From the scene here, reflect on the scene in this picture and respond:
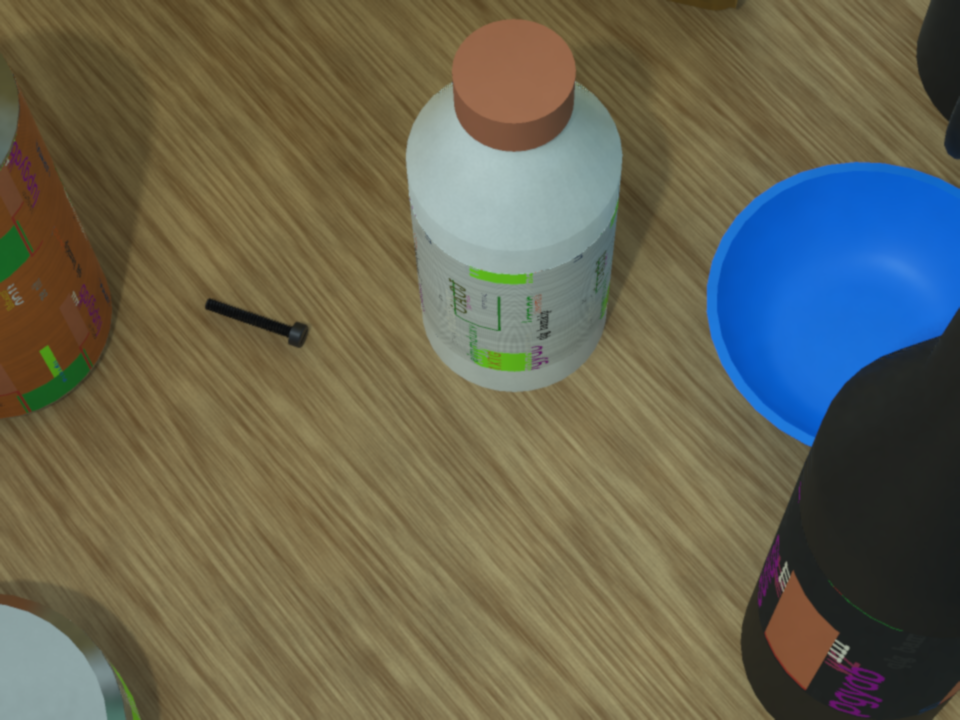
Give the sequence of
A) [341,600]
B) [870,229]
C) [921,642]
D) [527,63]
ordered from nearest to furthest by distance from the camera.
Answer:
[921,642] < [527,63] < [341,600] < [870,229]

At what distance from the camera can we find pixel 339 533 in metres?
0.52

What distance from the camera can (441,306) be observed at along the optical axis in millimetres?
507

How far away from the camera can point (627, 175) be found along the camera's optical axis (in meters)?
0.57

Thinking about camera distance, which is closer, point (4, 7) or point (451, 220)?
point (451, 220)

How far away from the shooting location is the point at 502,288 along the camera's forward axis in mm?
478

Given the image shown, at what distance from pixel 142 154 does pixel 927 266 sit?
0.25 meters

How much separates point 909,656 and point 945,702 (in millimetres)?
68

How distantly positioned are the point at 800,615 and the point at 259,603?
0.17 metres

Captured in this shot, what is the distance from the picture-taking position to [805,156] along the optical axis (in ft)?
1.88

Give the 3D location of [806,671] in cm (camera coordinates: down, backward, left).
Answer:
(7.8, -44.7, -8.1)

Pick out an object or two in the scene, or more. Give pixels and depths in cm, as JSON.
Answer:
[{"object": "bowl", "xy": [831, 283], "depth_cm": 54.9}, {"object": "bolt", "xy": [261, 322], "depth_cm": 54.5}]

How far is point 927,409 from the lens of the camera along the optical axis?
0.34m

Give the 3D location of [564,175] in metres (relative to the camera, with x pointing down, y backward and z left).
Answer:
(-0.046, -0.450, -0.021)

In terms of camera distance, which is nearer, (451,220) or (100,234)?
(451,220)

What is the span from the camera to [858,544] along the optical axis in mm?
370

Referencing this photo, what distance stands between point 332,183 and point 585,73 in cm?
9.1

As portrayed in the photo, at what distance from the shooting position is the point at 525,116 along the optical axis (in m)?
0.43
